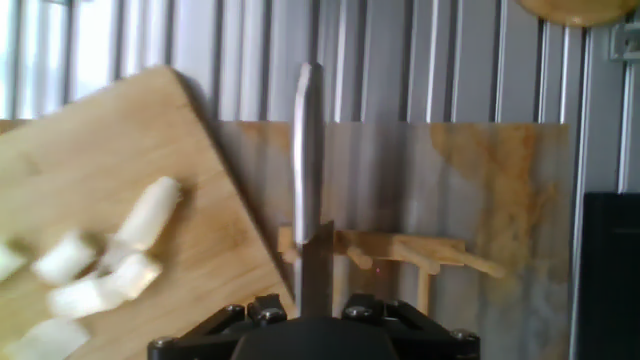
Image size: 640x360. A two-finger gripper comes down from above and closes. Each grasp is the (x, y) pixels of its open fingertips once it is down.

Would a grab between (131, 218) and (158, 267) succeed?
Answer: No

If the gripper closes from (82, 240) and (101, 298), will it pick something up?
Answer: No

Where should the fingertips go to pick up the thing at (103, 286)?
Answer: [[114, 219], [159, 293]]

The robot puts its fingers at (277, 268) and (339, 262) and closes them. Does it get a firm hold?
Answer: No

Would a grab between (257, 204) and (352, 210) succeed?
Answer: Yes

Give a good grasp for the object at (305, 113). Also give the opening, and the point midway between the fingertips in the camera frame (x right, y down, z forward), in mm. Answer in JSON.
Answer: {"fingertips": [[276, 175], [339, 173]], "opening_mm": 42, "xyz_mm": [-10, -1, 298]}

